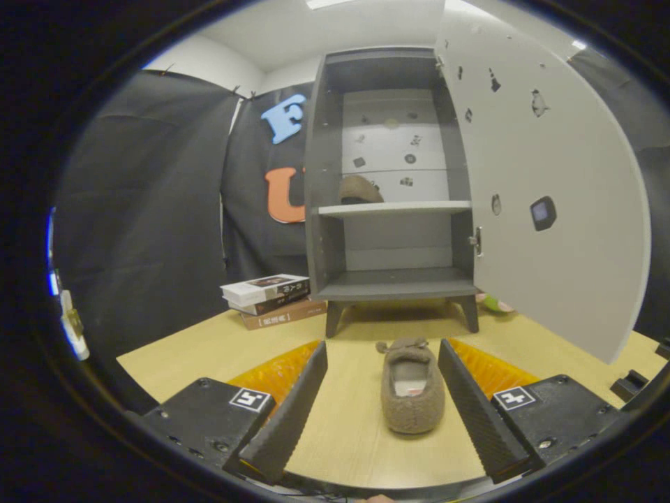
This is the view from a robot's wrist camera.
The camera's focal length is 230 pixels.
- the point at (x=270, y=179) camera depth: 100.1 cm.
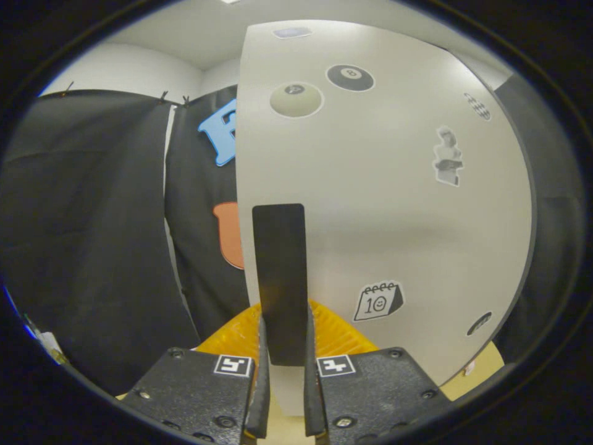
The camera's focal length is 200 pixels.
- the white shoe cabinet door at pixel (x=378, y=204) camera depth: 16.3 cm.
